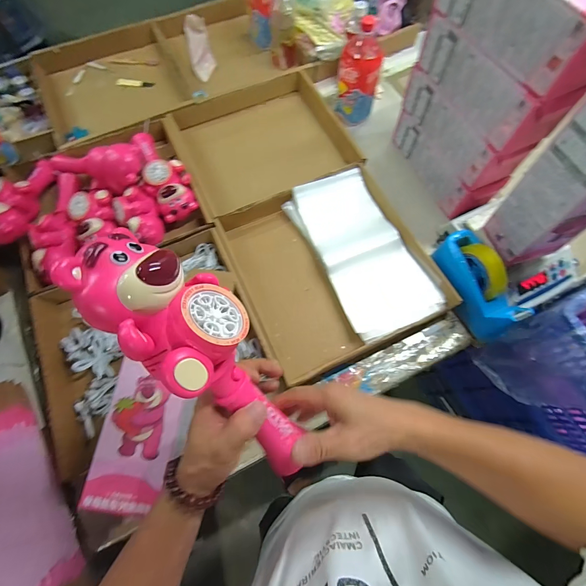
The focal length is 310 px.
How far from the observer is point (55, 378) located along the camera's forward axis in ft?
1.80

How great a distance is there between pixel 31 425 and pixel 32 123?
0.76 meters

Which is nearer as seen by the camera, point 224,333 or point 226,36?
point 224,333

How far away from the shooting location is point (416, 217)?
2.388 ft

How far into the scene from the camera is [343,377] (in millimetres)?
591

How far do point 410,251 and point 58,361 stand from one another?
27.96 inches

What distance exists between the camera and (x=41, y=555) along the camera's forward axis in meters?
0.43

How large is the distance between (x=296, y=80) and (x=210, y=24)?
1.256 ft

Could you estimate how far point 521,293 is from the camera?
1.997 ft

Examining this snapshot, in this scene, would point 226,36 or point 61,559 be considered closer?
point 61,559

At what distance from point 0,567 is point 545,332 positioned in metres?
0.87

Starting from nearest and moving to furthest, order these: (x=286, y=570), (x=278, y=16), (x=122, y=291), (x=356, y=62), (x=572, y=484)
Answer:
(x=122, y=291), (x=572, y=484), (x=286, y=570), (x=356, y=62), (x=278, y=16)

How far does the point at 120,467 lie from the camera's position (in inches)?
15.96

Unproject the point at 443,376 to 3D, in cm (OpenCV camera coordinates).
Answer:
(50.8, 28.4, 103.9)

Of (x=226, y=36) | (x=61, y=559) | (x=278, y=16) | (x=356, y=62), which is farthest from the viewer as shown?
(x=226, y=36)

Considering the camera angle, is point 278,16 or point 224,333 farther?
point 278,16

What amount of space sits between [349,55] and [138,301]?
2.476 ft

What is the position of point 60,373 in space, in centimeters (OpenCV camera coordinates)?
(-42.4, 14.6, 55.9)

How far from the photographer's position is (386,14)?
84.7 centimetres

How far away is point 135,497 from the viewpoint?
0.39 m

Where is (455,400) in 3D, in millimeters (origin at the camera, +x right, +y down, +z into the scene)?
(546, 362, 1031)

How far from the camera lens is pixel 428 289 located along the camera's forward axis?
24.10 inches

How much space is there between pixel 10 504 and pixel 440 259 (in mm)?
796
